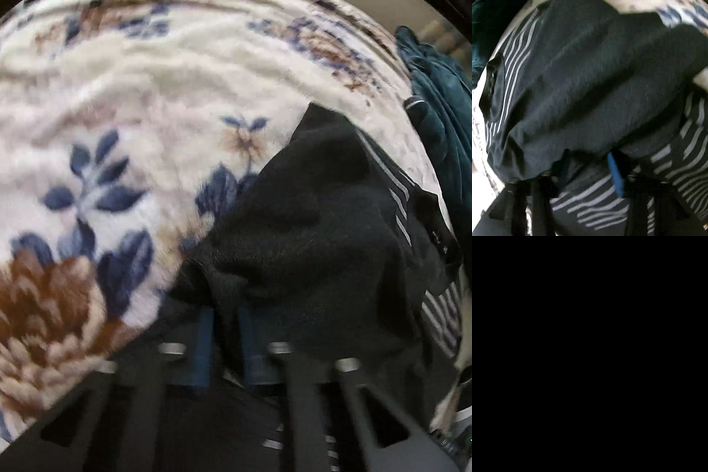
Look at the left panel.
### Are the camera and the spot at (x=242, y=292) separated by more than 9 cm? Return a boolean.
True

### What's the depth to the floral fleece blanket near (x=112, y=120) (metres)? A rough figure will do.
0.12

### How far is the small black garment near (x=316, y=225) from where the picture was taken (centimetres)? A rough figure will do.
13

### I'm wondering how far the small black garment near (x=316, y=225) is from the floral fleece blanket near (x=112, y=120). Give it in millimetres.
155

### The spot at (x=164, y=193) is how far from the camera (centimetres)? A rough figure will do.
13

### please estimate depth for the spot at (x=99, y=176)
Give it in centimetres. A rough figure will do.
12

